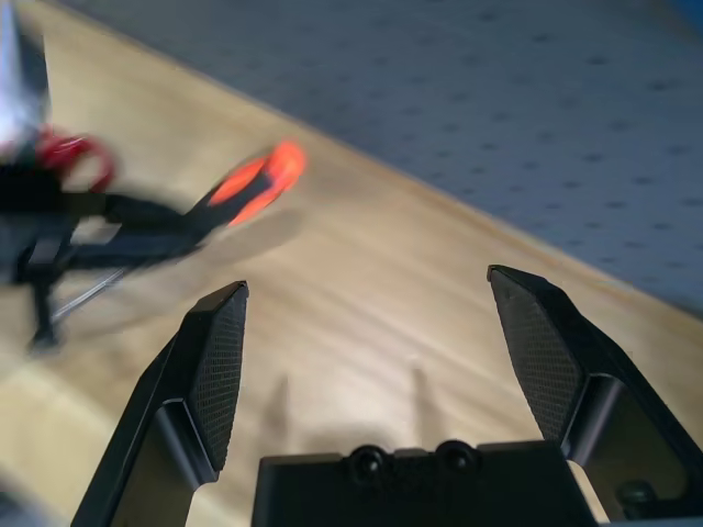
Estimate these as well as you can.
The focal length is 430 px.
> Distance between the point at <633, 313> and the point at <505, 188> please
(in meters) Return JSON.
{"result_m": 0.114}
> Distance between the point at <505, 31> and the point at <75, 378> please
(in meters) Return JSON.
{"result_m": 0.304}
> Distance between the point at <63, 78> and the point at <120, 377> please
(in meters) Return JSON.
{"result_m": 0.255}
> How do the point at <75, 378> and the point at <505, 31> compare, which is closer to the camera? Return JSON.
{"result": "point at <505, 31>"}
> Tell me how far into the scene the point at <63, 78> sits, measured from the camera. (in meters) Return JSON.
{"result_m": 0.349}
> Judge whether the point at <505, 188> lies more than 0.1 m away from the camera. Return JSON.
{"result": true}
